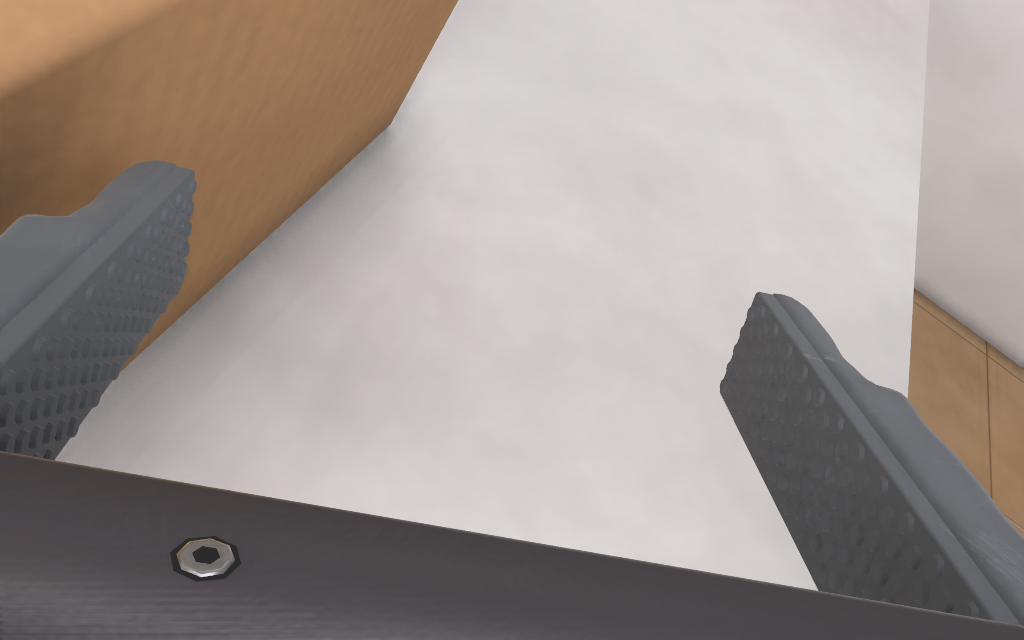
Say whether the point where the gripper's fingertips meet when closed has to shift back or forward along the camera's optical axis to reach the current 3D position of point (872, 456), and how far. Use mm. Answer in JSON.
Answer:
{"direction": "back", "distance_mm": 52}

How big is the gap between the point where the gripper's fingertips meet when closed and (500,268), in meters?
0.249

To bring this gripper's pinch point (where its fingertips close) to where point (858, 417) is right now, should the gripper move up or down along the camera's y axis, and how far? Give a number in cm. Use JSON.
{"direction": "down", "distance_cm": 2.2}

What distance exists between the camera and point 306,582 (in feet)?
0.218

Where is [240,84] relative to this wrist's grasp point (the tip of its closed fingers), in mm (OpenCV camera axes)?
(-60, -52, 44)

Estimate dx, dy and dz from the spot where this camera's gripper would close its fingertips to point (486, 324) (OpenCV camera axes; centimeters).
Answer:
(-0.4, 0.9, 22.5)

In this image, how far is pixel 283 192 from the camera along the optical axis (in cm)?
34.6

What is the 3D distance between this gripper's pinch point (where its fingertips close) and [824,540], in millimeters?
81

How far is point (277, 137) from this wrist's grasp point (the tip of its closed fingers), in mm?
133

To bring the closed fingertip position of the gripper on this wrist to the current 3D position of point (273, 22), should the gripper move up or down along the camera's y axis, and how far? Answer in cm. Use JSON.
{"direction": "up", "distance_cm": 6.4}

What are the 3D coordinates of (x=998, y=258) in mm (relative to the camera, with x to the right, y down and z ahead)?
(1060, -134, 2027)

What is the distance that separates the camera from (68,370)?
4.79 inches

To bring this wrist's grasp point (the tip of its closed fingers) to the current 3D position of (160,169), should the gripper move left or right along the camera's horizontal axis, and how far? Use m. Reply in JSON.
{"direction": "left", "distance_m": 0.055}

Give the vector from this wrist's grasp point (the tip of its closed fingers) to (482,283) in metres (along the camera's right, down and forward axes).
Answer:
(-0.006, -0.010, 0.238)

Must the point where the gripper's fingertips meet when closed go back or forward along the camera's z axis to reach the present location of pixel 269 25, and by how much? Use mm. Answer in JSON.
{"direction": "forward", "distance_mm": 35}

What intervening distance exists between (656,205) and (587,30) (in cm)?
14.3

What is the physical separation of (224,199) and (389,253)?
4.99 inches

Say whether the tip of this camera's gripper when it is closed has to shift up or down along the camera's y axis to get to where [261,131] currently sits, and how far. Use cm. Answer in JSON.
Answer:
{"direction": "up", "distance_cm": 4.8}

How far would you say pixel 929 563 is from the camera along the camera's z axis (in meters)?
0.115

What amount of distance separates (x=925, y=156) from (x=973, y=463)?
0.636 metres
